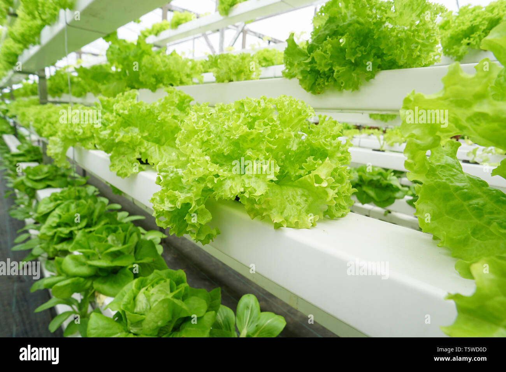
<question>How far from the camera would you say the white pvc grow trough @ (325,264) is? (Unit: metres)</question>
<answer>0.455 metres.</answer>
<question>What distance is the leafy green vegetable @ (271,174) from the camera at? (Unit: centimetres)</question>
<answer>51.6 centimetres or so.</answer>
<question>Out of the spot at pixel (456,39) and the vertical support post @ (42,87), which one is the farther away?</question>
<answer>The vertical support post @ (42,87), by depth.</answer>
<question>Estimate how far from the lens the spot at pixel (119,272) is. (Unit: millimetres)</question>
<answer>The spot at pixel (119,272) sits about 988 millimetres away.</answer>
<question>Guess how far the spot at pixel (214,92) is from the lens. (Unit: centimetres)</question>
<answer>Roughly 113.9 centimetres from the viewpoint.</answer>
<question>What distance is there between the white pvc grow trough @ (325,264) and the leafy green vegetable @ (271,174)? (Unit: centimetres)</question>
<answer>About 14.4 centimetres, straight-line.</answer>
